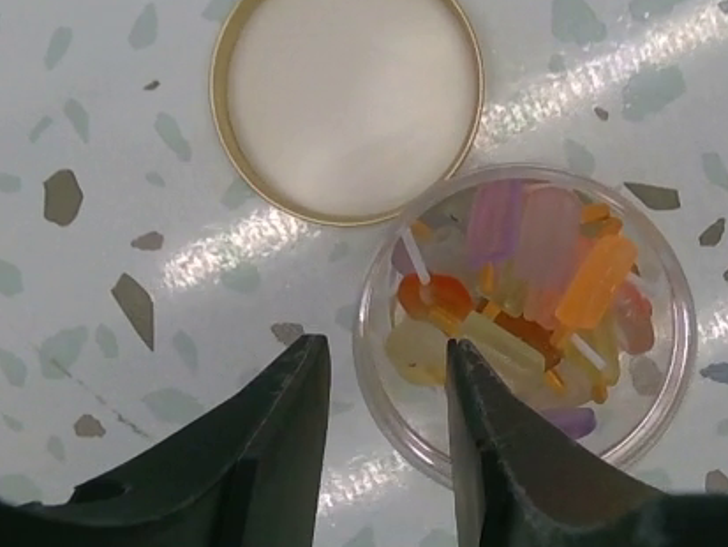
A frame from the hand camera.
Which object lies further away from the lens, the spot at pixel (x=87, y=419) or the spot at pixel (x=471, y=297)?

the spot at pixel (x=87, y=419)

What's the camera depth reading for the spot at pixel (x=360, y=505)? Roughly is fine. Spell it out.

twenty-four centimetres

What distance separates the spot at pixel (x=11, y=163) from the camera? Roughly is fine. Spell it out.

twenty-four centimetres

Can you measure the spot at pixel (x=360, y=505) to the spot at pixel (x=194, y=265)? Roughly is fine. Spell it out.

ten centimetres

I'd like the distance from the camera to the spot at pixel (x=198, y=48). Roughly is fine. Spell it out.

twenty-three centimetres

Let me know the depth of the spot at pixel (x=393, y=406). Roughly is fine. Spell it out.

twenty-two centimetres

What's the distance between the spot at pixel (x=198, y=48) and the spot at pixel (x=471, y=297)? Roughly is fine. Spell it out.

twelve centimetres

